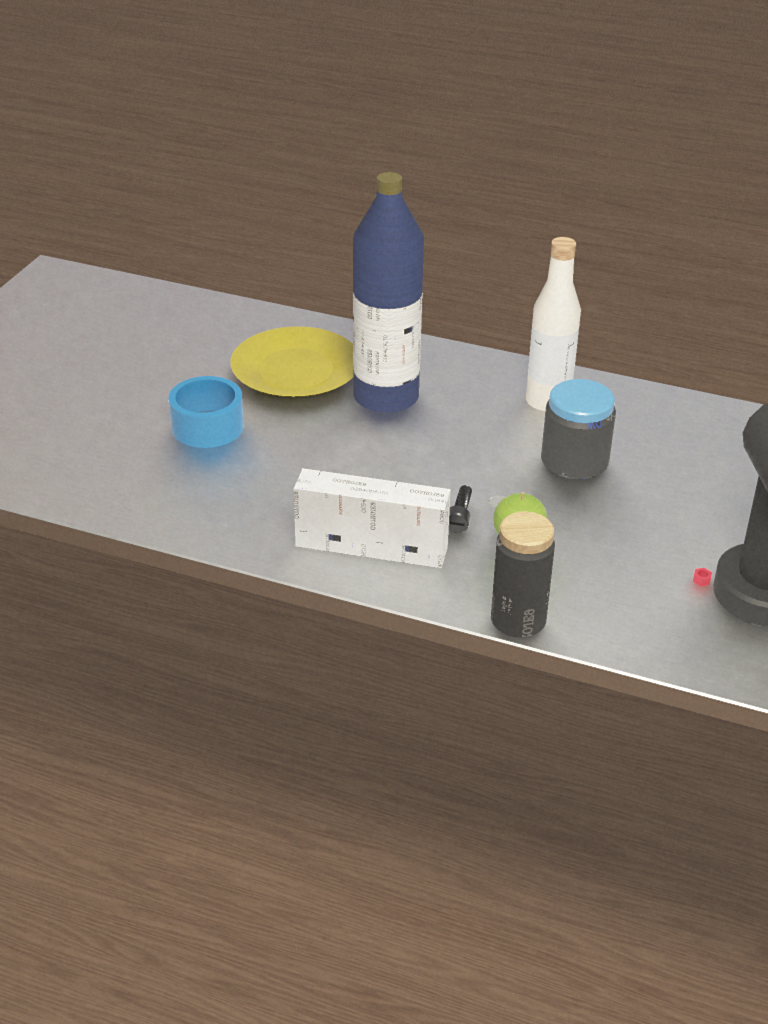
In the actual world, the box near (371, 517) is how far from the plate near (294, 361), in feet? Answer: 1.4 ft
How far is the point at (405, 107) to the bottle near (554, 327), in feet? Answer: 10.3 ft
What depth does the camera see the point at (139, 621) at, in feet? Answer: 9.0 ft
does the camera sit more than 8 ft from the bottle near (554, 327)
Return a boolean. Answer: false
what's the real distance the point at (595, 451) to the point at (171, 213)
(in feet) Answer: 8.7 ft
